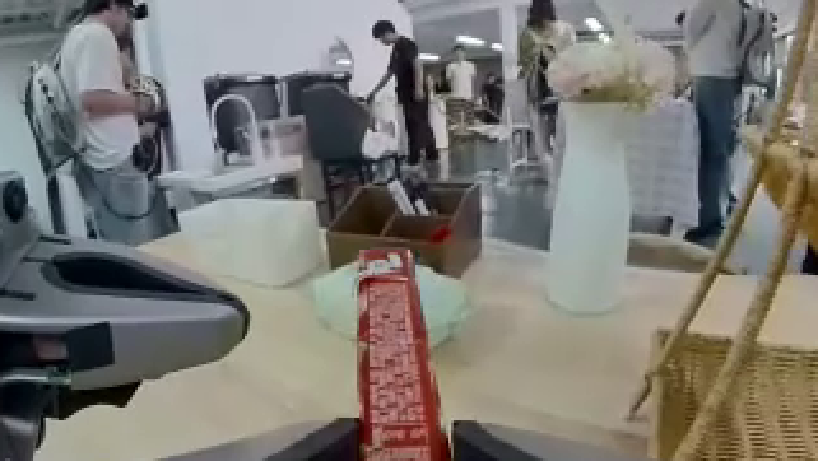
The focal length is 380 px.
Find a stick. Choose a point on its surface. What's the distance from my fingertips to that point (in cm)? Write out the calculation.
Where the fingertips would meet: at (392, 413), depth: about 10.7 cm
Stick: at (396, 393), depth: about 11.7 cm
Forward = object depth - fingertip depth = 11.7 - 10.7 = 1.0 cm
Right of the fingertips: about 0.1 cm
Down from the fingertips: about -0.2 cm
Distance = sqrt(forward^2 + right^2 + down^2) = sqrt(1.0^2 + 0.1^2 + (-0.2)^2) = 1.0 cm
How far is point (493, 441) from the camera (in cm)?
9.0
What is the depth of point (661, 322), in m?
0.383
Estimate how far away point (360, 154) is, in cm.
192.6
